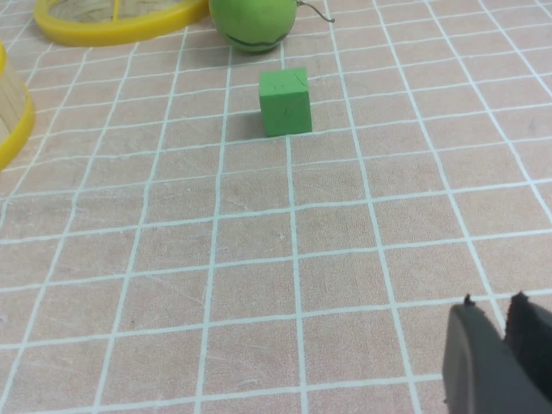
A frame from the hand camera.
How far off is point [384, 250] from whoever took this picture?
Its depth is about 11.6 inches.
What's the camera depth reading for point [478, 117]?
It's roughly 14.7 inches from the lens.
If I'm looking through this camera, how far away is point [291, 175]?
Maybe 13.8 inches.
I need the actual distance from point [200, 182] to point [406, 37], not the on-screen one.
Roughly 9.7 inches in a straight line.
